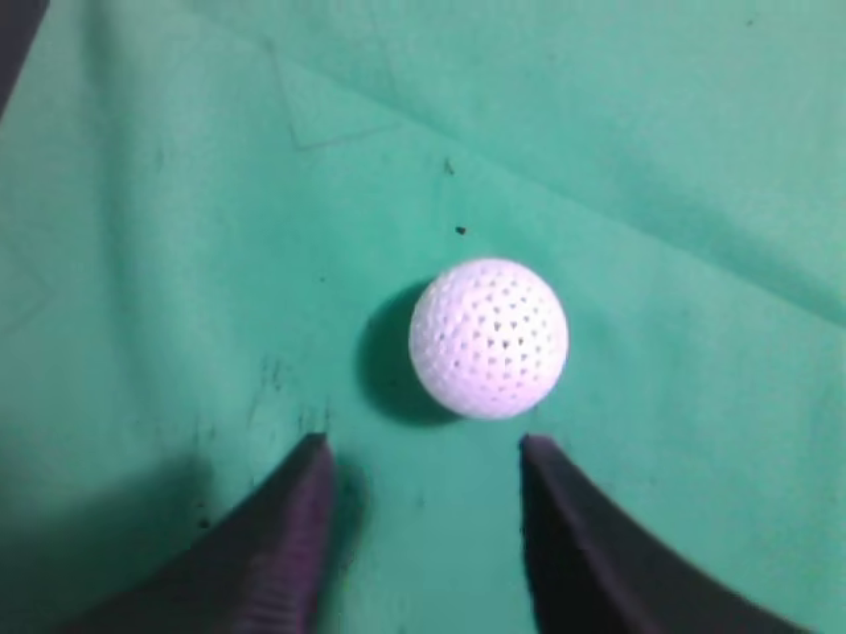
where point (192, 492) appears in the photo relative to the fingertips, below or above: below
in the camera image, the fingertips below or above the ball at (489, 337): below
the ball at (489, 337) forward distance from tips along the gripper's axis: 32 millimetres
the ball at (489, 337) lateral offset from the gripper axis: right by 17 millimetres
